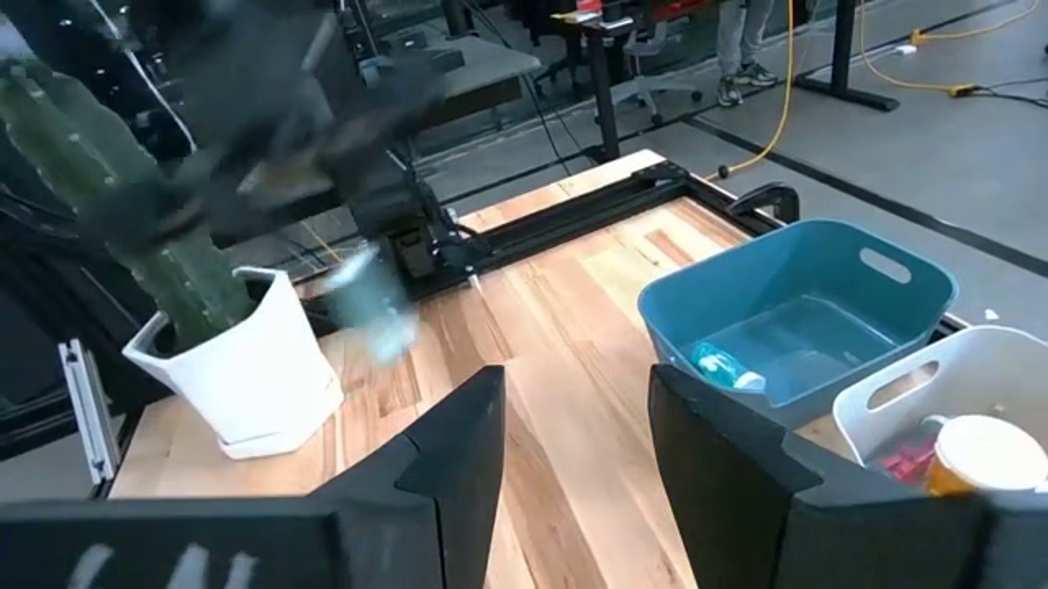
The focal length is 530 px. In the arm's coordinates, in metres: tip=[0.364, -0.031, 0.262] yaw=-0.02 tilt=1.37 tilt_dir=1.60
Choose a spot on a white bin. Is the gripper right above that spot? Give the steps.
White bin: pixel (988, 382)
Spot straight below the gripper: below the picture
Error right in the picture ≈ 0.240 m
Error up in the picture ≈ 0.178 m
Picture right, in the arm's axes = (cos(yaw), sin(yaw)) = (cos(-0.02), sin(-0.02)) = (1.000, -0.020)
Picture up, in the arm's axes = (-sin(yaw), cos(yaw)) = (0.020, 1.000)
Move = error right × picture right + error up × picture up = 0.240 × (1.000, -0.020) + 0.178 × (0.020, 1.000) = (0.244, 0.173) m
Target = tip + move = (0.364, -0.031) + (0.244, 0.173) = (0.608, 0.142) m
Length of the move = √(0.244² + 0.173²) = 0.299 m
Lined up (within 0.02 m)? 0.299 ≥ 0.02, so no
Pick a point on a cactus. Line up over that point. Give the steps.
Cactus: pixel (71, 136)
Spot straight below the gripper: below the picture
Error right in the picture ≈ -0.339 m
Error up in the picture ≈ 0.290 m
Picture right, in the arm's axes = (cos(yaw), sin(yaw)) = (cos(-0.02), sin(-0.02)) = (1.000, -0.020)
Picture up, in the arm's axes = (-sin(yaw), cos(yaw)) = (0.020, 1.000)
Move = error right × picture right + error up × picture up = -0.339 × (1.000, -0.020) + 0.290 × (0.020, 1.000) = (-0.333, 0.297) m
Target = tip + move = (0.364, -0.031) + (-0.333, 0.297) = (0.031, 0.266) m
Length of the move = √((-0.333)² + 0.297²) = 0.446 m
Lined up to begin with (within 0.02 m)? 0.446 ≥ 0.02, so no
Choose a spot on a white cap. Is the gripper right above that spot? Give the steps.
White cap: pixel (988, 450)
Spot straight below the gripper: below the picture
Error right in the picture ≈ 0.193 m
Error up in the picture ≈ 0.114 m
Picture right, in the arm's axes = (cos(yaw), sin(yaw)) = (cos(-0.02), sin(-0.02)) = (1.000, -0.020)
Picture up, in the arm's axes = (-sin(yaw), cos(yaw)) = (0.020, 1.000)
Move = error right × picture right + error up × picture up = 0.193 × (1.000, -0.020) + 0.114 × (0.020, 1.000) = (0.195, 0.110) m
Target = tip + move = (0.364, -0.031) + (0.195, 0.110) = (0.559, 0.079) m
Length of the move = √(0.195² + 0.110²) = 0.224 m
Lined up (within 0.02 m)? 0.224 ≥ 0.02, so no
